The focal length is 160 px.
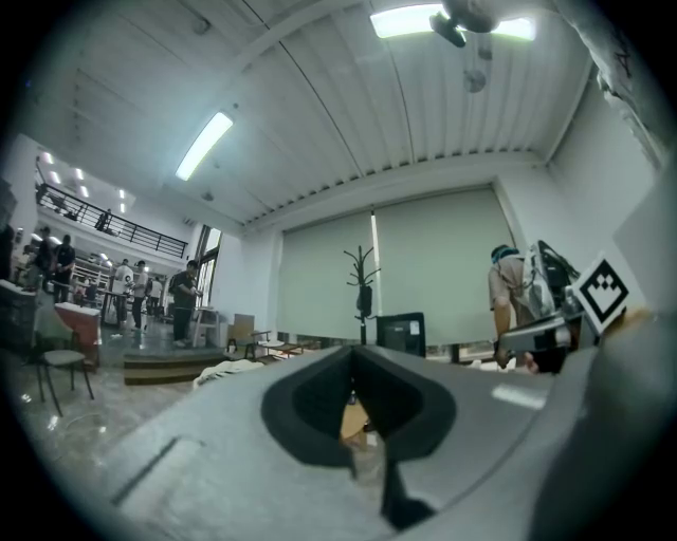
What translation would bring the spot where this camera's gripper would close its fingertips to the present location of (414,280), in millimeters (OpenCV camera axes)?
(779, 123, 1590)

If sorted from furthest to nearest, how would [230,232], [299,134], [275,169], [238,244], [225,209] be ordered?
[238,244] > [230,232] > [225,209] > [275,169] > [299,134]

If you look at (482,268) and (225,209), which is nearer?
(482,268)

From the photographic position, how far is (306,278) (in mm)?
2293

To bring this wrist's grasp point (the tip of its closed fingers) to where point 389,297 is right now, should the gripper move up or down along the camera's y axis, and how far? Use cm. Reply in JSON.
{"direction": "down", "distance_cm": 32.1}

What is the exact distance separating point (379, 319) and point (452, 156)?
204.2 cm

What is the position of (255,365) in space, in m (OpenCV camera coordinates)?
(-1.013, 1.150, 1.507)

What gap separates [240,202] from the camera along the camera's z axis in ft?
7.399

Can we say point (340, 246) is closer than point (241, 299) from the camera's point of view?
Yes

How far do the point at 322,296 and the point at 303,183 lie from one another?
1594mm

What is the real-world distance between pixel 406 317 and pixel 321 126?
6.267 feet

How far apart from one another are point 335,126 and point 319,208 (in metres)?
1.157

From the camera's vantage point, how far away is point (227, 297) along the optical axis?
2.775 meters

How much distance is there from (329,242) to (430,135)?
1.825m

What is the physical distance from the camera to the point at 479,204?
1.537 m

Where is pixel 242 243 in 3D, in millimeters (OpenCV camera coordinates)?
(-2090, -443, 2952)

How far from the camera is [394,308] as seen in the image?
171.9 centimetres

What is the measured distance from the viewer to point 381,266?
6.207 ft

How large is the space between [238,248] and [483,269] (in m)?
4.064

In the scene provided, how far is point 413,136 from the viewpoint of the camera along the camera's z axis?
4.414 feet

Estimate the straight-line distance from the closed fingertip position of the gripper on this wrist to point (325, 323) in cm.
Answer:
204.6

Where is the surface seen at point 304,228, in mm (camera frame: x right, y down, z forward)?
(-658, -599, 2548)

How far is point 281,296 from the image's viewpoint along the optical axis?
2414 millimetres

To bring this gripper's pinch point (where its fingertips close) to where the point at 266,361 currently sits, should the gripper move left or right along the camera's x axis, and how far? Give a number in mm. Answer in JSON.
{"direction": "left", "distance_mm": 954}

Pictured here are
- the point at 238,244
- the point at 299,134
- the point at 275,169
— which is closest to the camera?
the point at 299,134

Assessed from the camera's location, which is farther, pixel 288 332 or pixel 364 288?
pixel 288 332

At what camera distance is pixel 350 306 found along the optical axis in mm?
1925
